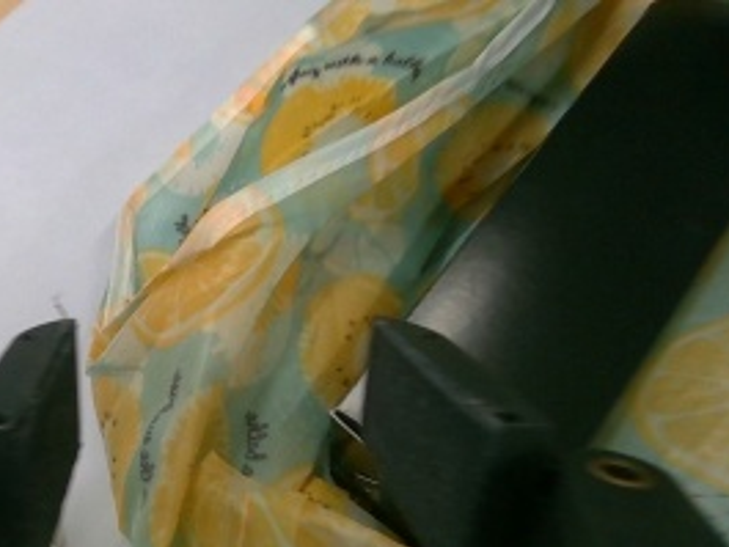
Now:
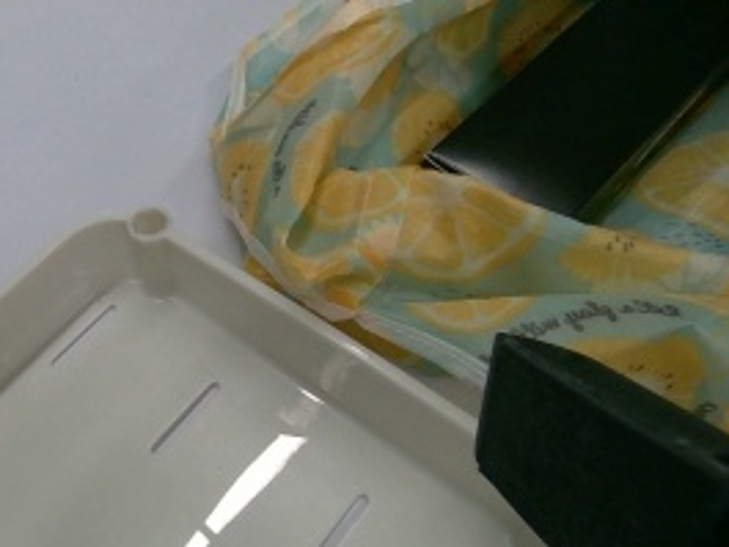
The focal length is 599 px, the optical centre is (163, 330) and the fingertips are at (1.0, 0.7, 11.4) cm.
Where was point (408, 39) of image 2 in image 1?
[298, 246]
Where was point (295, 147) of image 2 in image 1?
[160, 445]
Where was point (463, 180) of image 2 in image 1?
[365, 538]
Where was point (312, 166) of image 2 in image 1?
[175, 484]
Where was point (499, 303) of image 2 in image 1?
out of view
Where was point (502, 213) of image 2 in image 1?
out of view
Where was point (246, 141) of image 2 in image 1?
[111, 379]
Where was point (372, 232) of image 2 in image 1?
out of view
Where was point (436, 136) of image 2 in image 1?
[360, 336]
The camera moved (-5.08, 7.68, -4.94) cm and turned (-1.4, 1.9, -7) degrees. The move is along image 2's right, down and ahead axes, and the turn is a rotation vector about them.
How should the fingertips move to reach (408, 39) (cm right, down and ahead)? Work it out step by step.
Match in image 1: (298, 246)
Lens distortion: small
Corrected for the turn = (298, 246) rotated by (1.4, -1.9, 7) degrees = (288, 248)
Shift in y = 248 - 39 = 209 px
Pixels from centre = 248 - 330 = -82 px
Depth = (focal length * move down - pixels from centre * move ahead) / shift = (599 * 7.68 - (-82) * (-4.94)) / 209 = (4600.32 - 405.08) / 209 = 4195.24 / 209 = 20.1 cm
Right of the camera ~ 8.3 cm
Down from the camera ~ -9.9 cm
From the fingertips = (right, down, depth) - fingertips = (8.3, -9.9, 20.1) - (1.0, 0.7, 11.4) = (7.3, -10.6, 8.7) cm
Between the fingers? no
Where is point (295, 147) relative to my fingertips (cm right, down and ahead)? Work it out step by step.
Match in image 1: (160, 445)
Lens distortion: small
Corrected for the turn = (160, 445) rotated by (1.4, -1.9, 7) degrees = (127, 428)
Shift in y = 428 - 147 = 281 px
Pixels from centre = 428 - 330 = 98 px
Depth = (focal length * move down - pixels from centre * move ahead) / shift = (599 * 7.68 - 98 * (-4.94)) / 281 = (4600.32 - (-484.12)) / 281 = 5084.44 / 281 = 18.1 cm
Right of the camera = (x - centre x) * depth / focal length = (295 - 163) * 18.1 / 599 = 4.0 cm
Down from the camera = (y - centre y) * depth / focal length = (147 - 330) * 18.1 / 599 = -5.5 cm
From the fingertips = (right, down, depth) - fingertips = (4.0, -5.5, 18.1) - (1.0, 0.7, 11.4) = (3.0, -6.2, 6.7) cm
Between the fingers? no
